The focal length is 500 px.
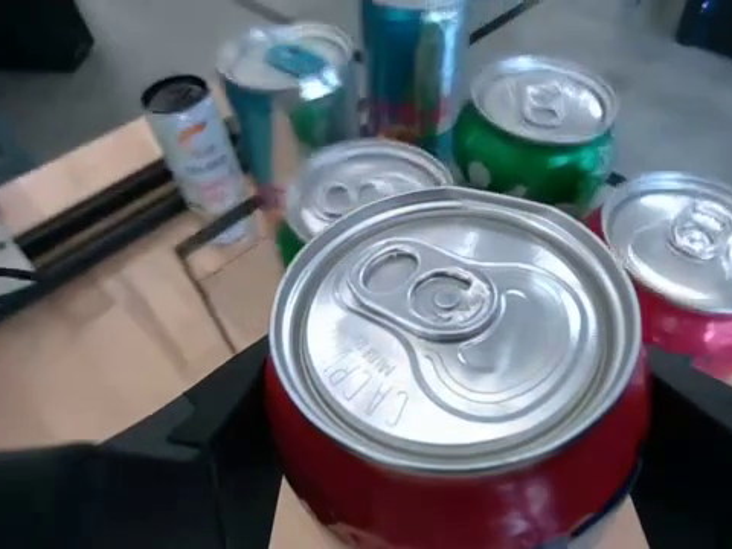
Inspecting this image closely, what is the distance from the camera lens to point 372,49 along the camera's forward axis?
0.245 metres

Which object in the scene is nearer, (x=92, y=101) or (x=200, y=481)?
(x=200, y=481)

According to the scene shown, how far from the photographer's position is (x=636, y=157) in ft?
5.734

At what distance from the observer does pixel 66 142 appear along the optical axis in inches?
75.29

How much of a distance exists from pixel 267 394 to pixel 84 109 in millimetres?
2347

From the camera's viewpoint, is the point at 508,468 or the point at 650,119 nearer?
the point at 508,468

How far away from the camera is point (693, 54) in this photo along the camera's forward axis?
2151 millimetres

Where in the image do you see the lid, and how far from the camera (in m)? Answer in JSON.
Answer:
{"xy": [453, 316], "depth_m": 0.078}

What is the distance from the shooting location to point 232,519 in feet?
0.247

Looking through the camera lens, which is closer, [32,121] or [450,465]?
[450,465]

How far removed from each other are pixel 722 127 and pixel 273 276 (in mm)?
2074

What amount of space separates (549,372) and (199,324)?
42.4 cm

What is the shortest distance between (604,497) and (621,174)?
1889 millimetres

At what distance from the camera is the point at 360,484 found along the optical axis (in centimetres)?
7.0

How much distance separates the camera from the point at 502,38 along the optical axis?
7.613ft

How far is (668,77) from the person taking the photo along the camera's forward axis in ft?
6.738

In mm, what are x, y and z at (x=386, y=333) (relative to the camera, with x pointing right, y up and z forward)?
(3, -9, 78)

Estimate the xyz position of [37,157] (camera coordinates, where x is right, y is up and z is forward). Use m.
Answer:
(-1.186, 0.422, 1.865)
